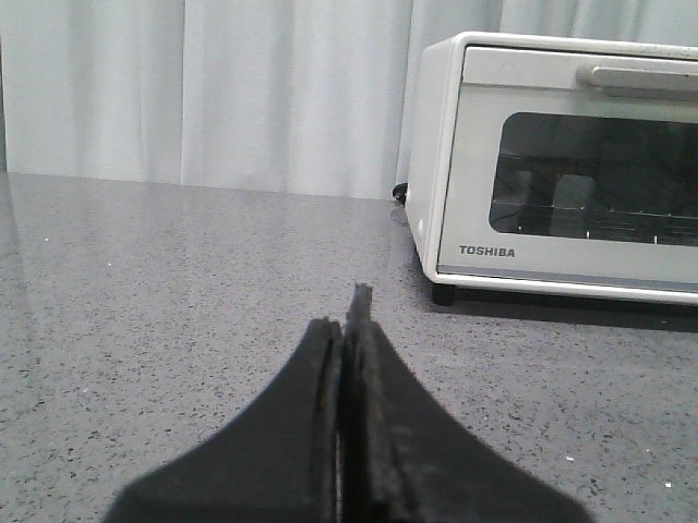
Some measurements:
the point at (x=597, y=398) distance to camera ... 317 mm
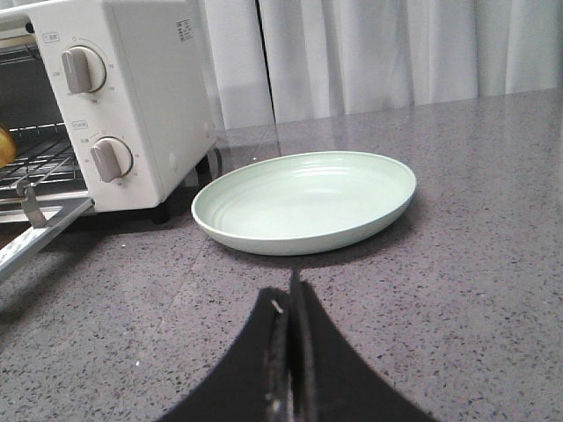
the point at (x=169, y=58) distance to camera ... 436 mm
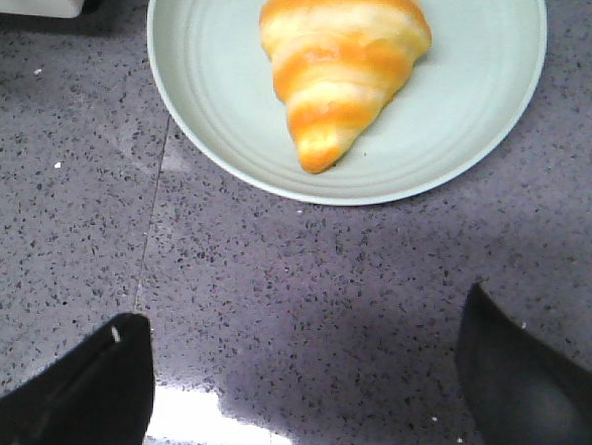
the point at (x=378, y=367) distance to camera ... 233 mm
